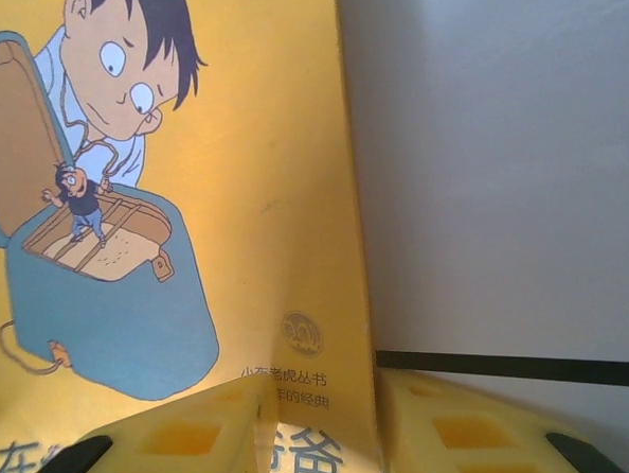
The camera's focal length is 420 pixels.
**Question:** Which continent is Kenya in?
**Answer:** Kenya is in Africa.

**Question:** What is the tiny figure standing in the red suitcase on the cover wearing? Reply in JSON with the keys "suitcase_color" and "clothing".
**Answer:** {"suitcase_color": "blue, not red", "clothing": "dark top and blue trousers"}

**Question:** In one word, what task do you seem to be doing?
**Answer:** Grasping

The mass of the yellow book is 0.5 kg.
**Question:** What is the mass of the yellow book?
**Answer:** The yellow book has a mass of 0.5 kg.

**Question:** Could you tell me how far apart pixel 460,453 and pixel 52,171 really are? Use a full sentence.
**Answer:** In the real scene, pixel 460,453 and pixel 52,171 are separated by 10.9 cm, point to point.

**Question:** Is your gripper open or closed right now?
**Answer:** My gripper is open, with a gap between its two fingers.

